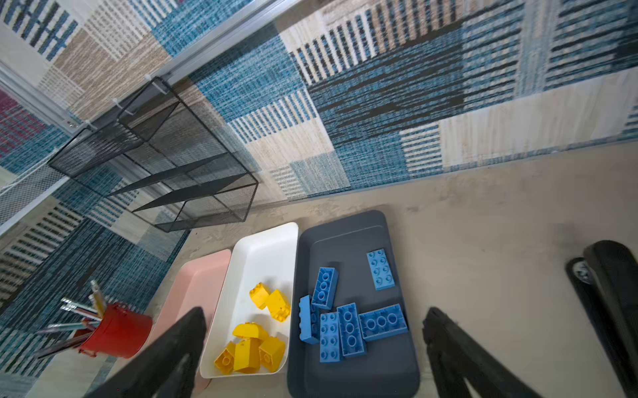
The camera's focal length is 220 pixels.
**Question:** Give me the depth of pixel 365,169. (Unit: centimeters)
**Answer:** around 53.3 centimeters

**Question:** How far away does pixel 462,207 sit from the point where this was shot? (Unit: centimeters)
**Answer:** around 40.3 centimeters

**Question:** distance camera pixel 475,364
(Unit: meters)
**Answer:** around 0.066 meters

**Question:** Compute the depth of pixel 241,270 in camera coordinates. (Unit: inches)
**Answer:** around 21.5 inches

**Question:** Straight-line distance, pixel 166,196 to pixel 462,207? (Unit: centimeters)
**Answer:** around 71.1 centimeters

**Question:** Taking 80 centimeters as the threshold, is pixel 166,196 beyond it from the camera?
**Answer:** no

